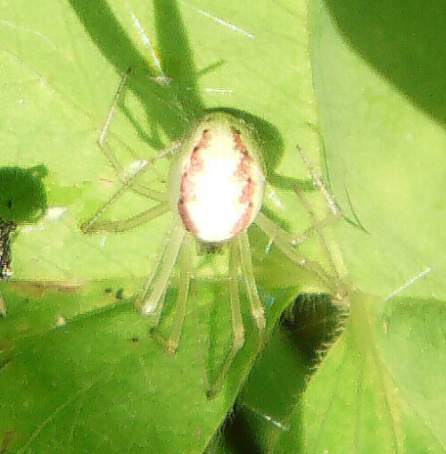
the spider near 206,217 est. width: 0.9cm
